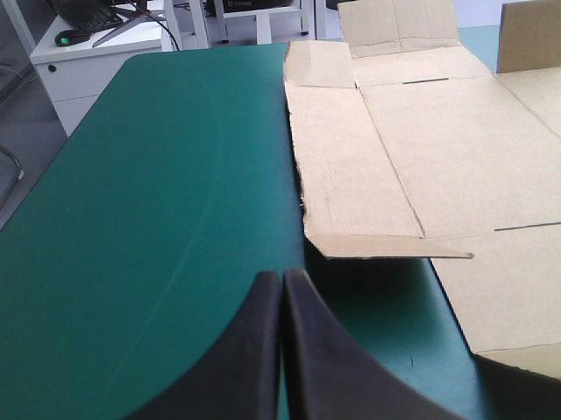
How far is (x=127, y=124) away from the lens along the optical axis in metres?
0.559

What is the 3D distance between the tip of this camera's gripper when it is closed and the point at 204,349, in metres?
0.202

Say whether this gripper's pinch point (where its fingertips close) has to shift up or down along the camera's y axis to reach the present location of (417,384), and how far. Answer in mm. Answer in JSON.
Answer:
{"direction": "down", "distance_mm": 89}

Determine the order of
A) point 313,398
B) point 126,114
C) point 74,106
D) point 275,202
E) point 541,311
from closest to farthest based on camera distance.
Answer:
point 313,398
point 541,311
point 275,202
point 126,114
point 74,106

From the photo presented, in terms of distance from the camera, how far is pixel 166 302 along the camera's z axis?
13.09 inches

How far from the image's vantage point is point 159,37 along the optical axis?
5.440 feet

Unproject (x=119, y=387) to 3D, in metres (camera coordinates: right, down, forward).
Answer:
(-0.102, 0.130, 0.284)

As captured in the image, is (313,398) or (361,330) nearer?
(313,398)

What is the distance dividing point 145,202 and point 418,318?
0.892 ft

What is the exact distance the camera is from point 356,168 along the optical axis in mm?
434

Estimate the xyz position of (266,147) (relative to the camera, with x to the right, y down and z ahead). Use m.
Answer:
(-0.012, -0.046, 0.485)

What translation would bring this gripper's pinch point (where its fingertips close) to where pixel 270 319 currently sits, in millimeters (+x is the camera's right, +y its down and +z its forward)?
(-3, -4, -31)

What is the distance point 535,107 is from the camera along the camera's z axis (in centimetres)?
49.5

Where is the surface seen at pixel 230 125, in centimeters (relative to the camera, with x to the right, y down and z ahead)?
(-5.7, -7.7, 53.1)

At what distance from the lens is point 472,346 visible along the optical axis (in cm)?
28.2

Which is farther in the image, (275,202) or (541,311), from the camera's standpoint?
(275,202)

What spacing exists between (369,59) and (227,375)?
62.6 centimetres

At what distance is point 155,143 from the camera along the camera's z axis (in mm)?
515

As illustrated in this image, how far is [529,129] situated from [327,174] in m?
0.226

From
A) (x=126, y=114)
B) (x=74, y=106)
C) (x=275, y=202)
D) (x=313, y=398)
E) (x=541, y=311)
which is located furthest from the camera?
(x=74, y=106)

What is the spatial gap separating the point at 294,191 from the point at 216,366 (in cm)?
35.0

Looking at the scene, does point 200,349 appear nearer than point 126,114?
Yes

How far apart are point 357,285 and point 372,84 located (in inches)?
13.19

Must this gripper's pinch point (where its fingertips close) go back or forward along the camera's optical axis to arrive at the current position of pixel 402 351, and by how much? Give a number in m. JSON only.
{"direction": "forward", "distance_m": 0.164}

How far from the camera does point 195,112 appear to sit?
0.566m

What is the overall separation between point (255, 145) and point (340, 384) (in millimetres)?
433

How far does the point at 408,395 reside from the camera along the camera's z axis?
0.064 meters
